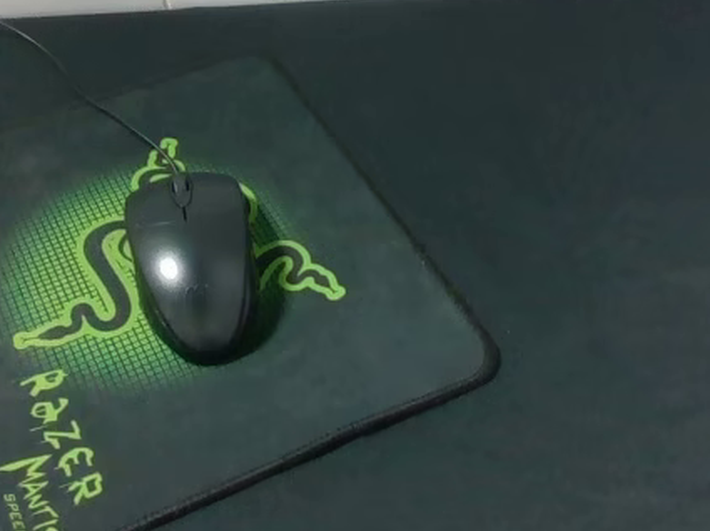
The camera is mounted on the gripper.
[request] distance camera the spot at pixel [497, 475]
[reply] 0.408 m
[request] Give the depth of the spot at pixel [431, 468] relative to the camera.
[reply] 0.410 m
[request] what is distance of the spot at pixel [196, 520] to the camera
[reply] 0.396 m
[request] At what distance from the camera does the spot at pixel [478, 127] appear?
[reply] 0.555 m
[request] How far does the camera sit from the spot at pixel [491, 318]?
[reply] 0.463 m
